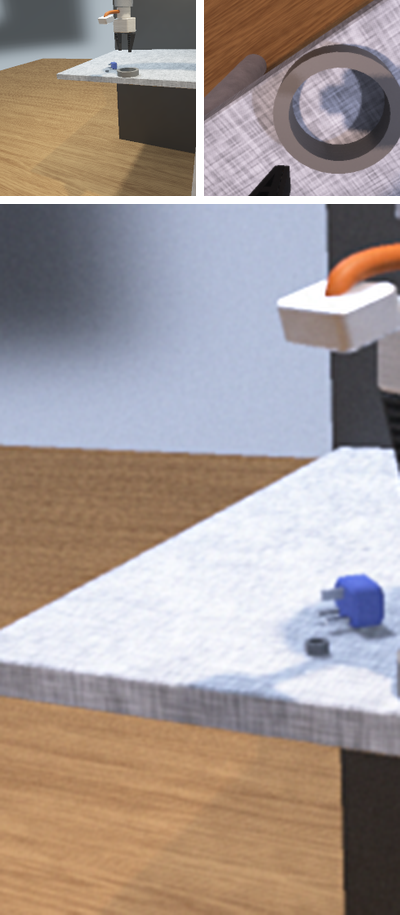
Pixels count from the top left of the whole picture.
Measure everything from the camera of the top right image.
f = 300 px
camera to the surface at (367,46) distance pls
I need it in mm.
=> 230 millimetres
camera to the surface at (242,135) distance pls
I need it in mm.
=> 269 millimetres
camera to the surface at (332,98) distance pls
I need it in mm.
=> 249 millimetres
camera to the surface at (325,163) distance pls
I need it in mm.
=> 245 millimetres
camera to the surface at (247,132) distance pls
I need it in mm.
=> 267 millimetres
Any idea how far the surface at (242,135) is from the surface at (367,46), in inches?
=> 5 inches
